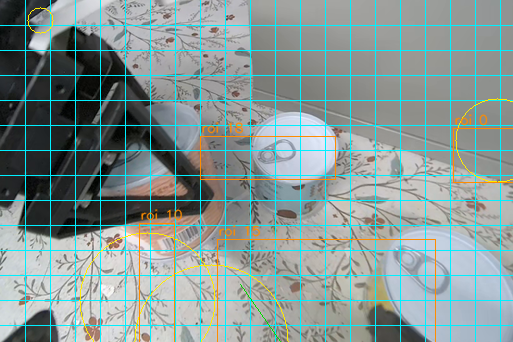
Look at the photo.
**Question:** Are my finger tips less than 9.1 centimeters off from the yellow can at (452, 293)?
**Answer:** no

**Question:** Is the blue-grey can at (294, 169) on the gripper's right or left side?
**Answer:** right

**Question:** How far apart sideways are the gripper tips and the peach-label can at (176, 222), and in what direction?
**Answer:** 2.0 centimeters left

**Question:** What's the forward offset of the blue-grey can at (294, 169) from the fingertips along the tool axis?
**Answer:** approx. 17.1 centimeters

